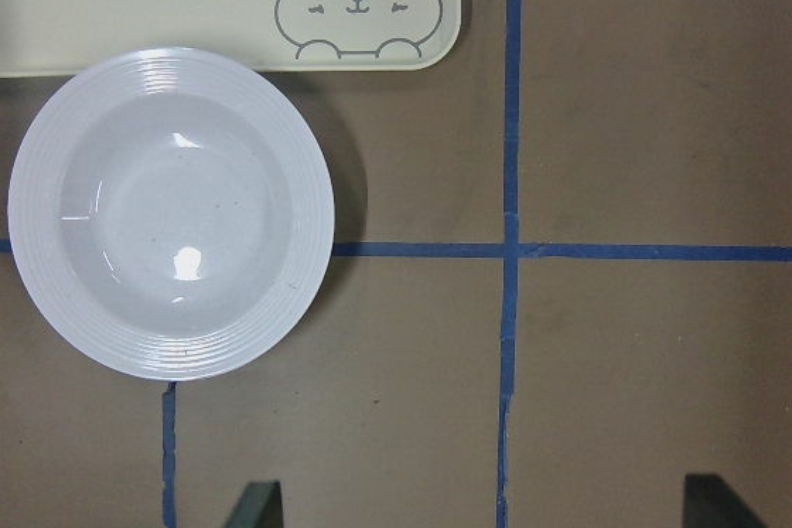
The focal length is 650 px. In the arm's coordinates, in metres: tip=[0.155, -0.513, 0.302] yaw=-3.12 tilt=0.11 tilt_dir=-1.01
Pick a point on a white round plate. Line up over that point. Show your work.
White round plate: at (170, 191)
Going straight down, the gripper lands at: (474, 338)
Error right in the image ≈ -0.212 m
Error up in the image ≈ 0.108 m
Image right, in the arm's axes = (cos(yaw), sin(yaw)) = (cos(-3.12), sin(-3.12)) = (-1.000, -0.022)
Image up, in the arm's axes = (-sin(yaw), cos(yaw)) = (0.022, -1.000)
Move = error right * image right + error up * image up = -0.212 * (-1.000, -0.022) + 0.108 * (0.022, -1.000) = (0.214, -0.103) m
Goal = tip + move = (0.155, -0.513) + (0.214, -0.103) = (0.369, -0.616) m
Distance to move = sqrt(0.214^2 + (-0.103)^2) = 0.237 m
Lined up to begin with (within 0.02 m)? 0.237 >= 0.02, so no
